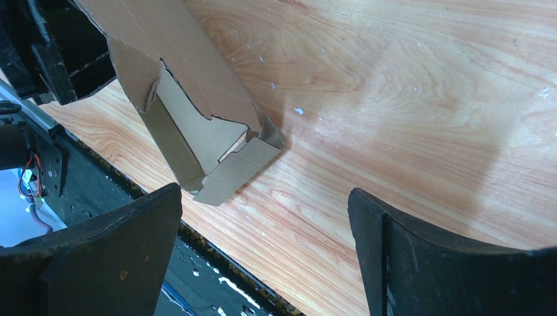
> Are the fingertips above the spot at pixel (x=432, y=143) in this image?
no
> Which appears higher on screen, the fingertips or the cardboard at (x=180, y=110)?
the cardboard at (x=180, y=110)
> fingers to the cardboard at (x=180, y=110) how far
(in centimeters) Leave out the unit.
13.4
